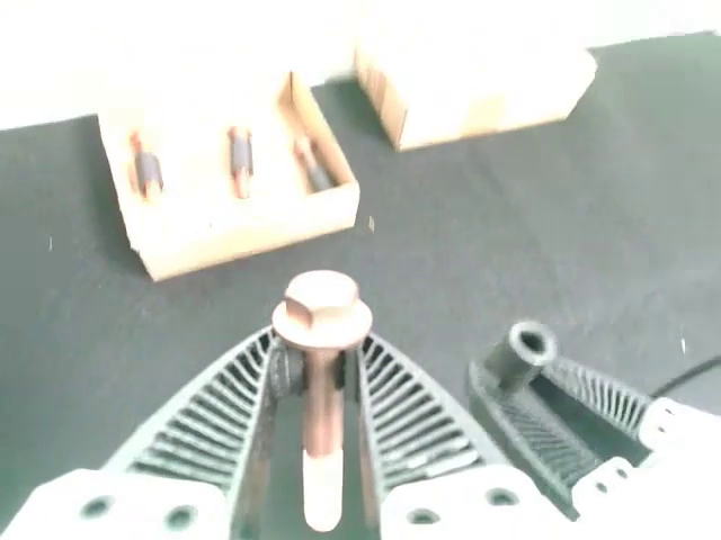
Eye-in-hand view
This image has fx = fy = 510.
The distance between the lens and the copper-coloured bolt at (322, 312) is 0.116 m.
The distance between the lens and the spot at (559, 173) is 0.462 m.
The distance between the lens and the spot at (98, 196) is 0.390 m.
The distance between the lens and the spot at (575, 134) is 0.494 m.
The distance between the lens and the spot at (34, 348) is 0.323 m.
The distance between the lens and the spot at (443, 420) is 0.092 m.
